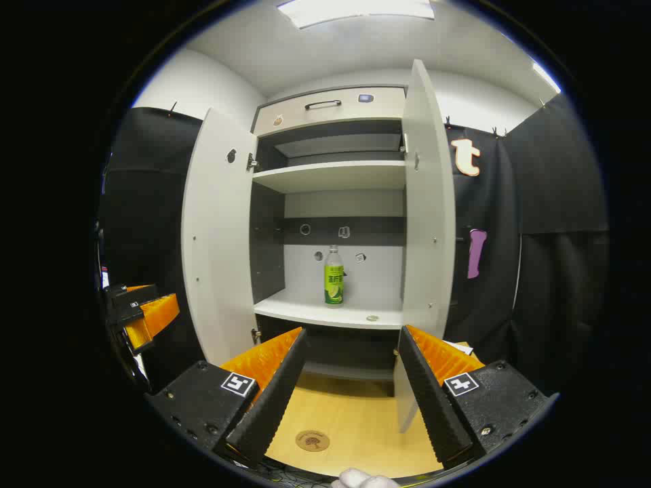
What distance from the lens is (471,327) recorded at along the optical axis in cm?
90.0

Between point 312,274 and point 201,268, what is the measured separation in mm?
506

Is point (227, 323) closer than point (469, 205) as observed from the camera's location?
Yes

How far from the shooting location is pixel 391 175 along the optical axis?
56.2 centimetres

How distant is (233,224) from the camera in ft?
1.825

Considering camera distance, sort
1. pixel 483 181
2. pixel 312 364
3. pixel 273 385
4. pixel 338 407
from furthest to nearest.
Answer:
1. pixel 483 181
2. pixel 312 364
3. pixel 338 407
4. pixel 273 385

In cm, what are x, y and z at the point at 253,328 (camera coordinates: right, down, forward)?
(-26.1, 32.2, 62.1)

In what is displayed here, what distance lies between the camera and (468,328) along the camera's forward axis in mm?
907

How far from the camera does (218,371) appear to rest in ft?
0.227

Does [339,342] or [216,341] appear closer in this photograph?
[216,341]

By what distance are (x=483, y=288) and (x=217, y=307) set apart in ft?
4.186

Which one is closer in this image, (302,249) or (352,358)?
(352,358)

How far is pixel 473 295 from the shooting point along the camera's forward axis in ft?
2.968

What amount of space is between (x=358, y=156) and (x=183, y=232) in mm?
701

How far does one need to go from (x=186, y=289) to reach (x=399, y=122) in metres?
0.757

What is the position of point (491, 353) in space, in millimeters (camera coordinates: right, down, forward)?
(1123, 840, 824)

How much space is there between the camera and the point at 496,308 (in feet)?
2.794

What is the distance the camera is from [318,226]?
2.777 feet

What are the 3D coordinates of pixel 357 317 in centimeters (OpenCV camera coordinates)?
(8.9, 24.5, 56.6)

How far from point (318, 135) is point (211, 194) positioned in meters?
0.414

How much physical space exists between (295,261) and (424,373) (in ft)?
2.713

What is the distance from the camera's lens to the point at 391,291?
2.557ft

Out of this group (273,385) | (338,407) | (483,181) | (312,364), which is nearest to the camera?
(273,385)
